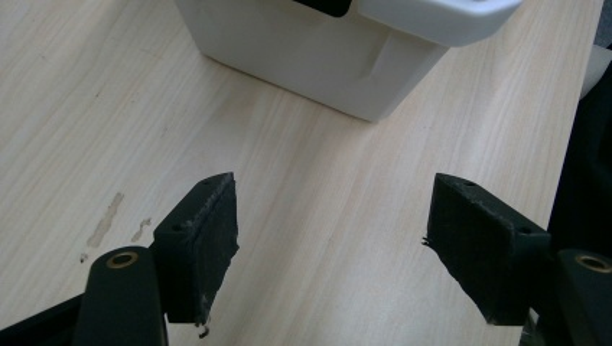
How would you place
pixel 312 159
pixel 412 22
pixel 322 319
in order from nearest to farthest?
pixel 412 22
pixel 322 319
pixel 312 159

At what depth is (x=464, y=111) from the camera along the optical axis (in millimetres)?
247

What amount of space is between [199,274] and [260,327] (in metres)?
0.15

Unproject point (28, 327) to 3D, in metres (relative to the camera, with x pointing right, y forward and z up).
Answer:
(-0.050, 0.056, -0.028)

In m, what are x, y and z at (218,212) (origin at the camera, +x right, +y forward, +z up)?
(-0.023, 0.084, -0.011)

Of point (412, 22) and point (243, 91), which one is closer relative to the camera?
point (412, 22)

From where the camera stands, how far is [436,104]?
0.809 ft

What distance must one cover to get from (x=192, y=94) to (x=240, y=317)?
0.536ft

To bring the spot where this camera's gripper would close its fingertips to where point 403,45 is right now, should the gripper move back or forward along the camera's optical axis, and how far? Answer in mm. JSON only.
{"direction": "forward", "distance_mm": 25}

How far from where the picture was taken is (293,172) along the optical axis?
22.7 cm

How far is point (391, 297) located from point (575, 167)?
0.763ft

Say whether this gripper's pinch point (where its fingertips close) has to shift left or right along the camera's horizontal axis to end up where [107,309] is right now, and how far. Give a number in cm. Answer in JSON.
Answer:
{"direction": "left", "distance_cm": 4.3}

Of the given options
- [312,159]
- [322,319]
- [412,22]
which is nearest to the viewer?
[412,22]

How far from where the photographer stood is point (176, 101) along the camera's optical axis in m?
0.23

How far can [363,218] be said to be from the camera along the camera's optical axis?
0.732ft

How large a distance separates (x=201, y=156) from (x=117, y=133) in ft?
0.21

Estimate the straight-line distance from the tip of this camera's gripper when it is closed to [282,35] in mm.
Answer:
103

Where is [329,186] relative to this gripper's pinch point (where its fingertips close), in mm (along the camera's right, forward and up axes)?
(7, 113, -2)

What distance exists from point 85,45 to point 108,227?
0.14 m

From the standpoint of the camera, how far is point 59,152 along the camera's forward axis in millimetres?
221

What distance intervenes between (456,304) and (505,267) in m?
0.17

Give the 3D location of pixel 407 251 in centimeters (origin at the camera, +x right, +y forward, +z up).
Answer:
(7.1, 22.0, -5.5)

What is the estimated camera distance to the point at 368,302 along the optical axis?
0.691 ft

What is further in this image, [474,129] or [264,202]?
[474,129]

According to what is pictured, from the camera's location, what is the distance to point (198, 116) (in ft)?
0.76

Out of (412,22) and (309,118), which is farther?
(309,118)

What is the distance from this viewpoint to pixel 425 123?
0.795 feet
